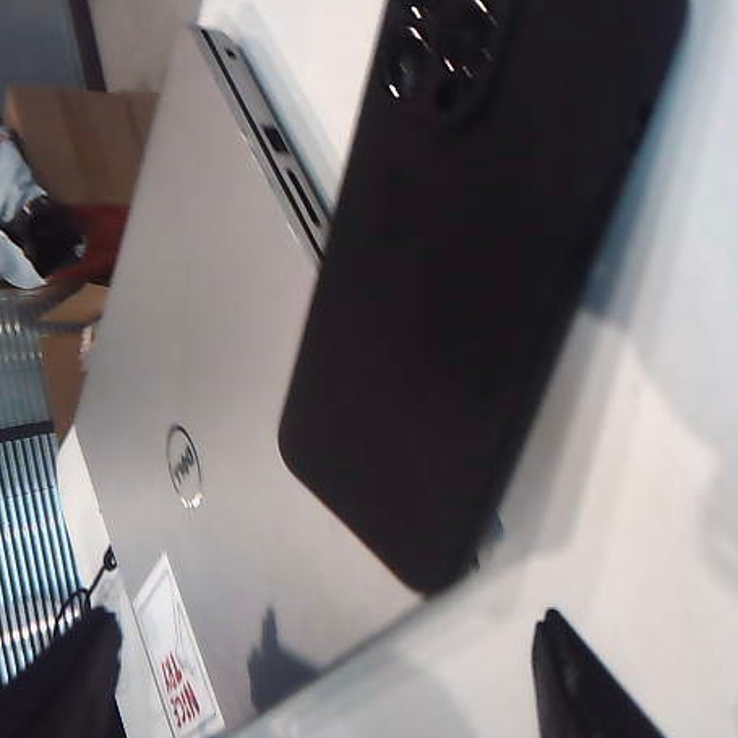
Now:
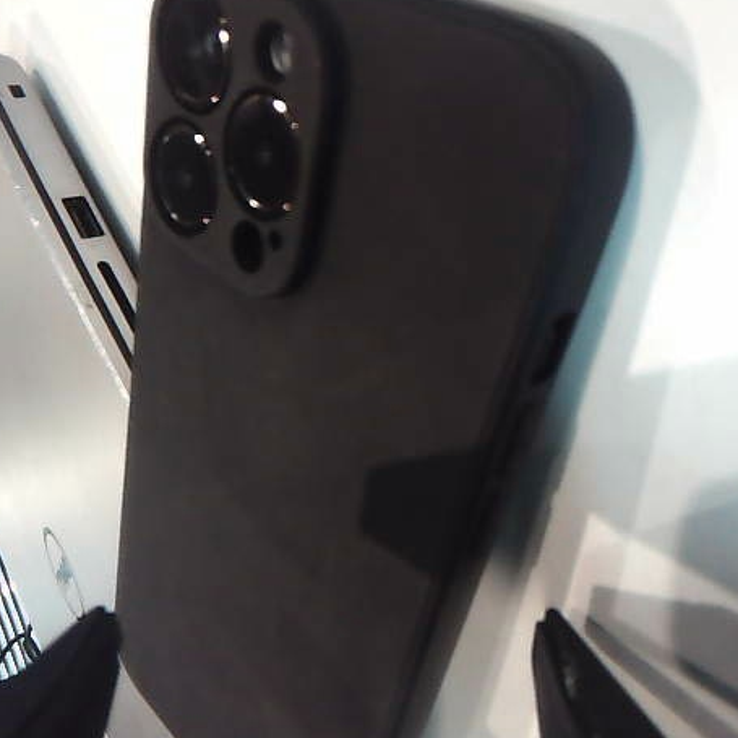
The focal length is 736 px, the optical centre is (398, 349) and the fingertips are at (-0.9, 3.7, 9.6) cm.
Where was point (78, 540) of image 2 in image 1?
[214, 418]
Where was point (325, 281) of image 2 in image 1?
[499, 106]
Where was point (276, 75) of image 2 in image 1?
out of view
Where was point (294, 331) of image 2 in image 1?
[470, 147]
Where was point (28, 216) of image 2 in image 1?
[240, 134]
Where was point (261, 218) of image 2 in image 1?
[459, 74]
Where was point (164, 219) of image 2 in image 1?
[384, 91]
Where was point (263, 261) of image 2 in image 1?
[458, 101]
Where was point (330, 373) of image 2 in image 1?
[494, 167]
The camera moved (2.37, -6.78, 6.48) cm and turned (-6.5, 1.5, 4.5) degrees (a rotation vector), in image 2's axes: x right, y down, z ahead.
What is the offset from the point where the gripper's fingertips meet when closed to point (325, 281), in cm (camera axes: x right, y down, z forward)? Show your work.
Match in image 1: (499, 106)
Lens distortion: small
Corrected for the turn = (499, 106) rotated by (6.5, -1.5, -4.5) degrees = (460, 3)
Shift in y = 3 - 281 = -278 px
Pixels from centre = 3 - 349 = -346 px
Depth = (focal length * move down - pixels from centre * move ahead) / shift = (736 * (-6.78) - (-346) * 6.48) / (-278) = (-4990.08 - (-2242.08)) / (-278) = -2748 / (-278) = 9.9 cm
Right of the camera = (x - centre x) * depth / focal length = (325 - 398) * 9.9 / 736 = -1.0 cm
Down from the camera = (y - centre y) * depth / focal length = (281 - 349) * 9.9 / 736 = -0.9 cm
Offset = (right, down, depth) - fingertips = (-1.0, -0.9, 9.9) - (-0.9, 3.7, 9.6) = (-0.1, -4.6, 0.3) cm
Between the fingers? no
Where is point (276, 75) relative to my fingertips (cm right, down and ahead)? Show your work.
Match in image 1: out of view, so can't triangulate
Depth by eye: about 9.6 cm
Right of the camera = (x - centre x) * depth / focal length = (276 - 398) * 9.6 / 736 = -1.6 cm
Down from the camera = (y - centre y) * depth / focal length = (75 - 349) * 9.6 / 736 = -3.6 cm
Offset = (right, down, depth) - fingertips = (-1.6, -3.6, 9.6) - (-0.9, 3.7, 9.6) = (-0.7, -7.3, 0.0) cm
Between the fingers? no
